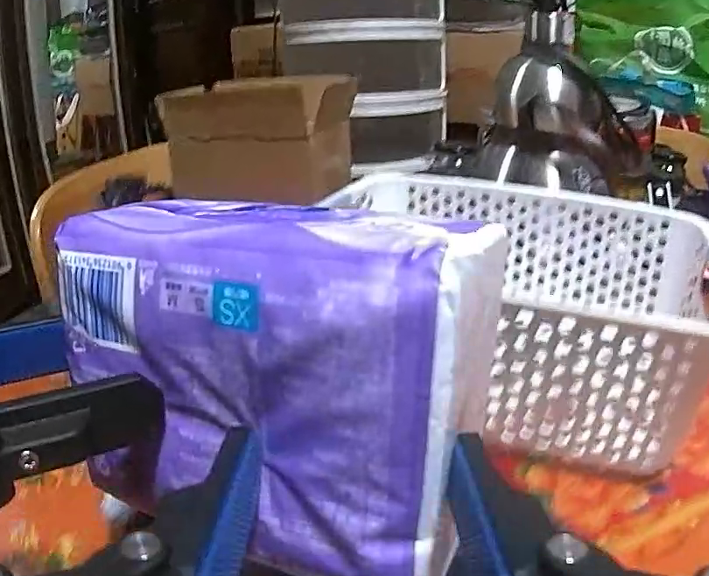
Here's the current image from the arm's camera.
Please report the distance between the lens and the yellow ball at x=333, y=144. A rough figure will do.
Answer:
not found
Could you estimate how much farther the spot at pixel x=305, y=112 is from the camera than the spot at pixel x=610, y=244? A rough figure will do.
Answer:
14 centimetres
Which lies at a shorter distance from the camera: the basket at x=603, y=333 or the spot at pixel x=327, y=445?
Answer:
the spot at pixel x=327, y=445
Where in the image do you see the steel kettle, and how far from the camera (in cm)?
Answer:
x=542, y=114, 49 centimetres
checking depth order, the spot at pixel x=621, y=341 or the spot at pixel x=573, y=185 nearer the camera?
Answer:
the spot at pixel x=621, y=341
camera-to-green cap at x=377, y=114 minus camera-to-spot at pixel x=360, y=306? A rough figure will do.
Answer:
not found
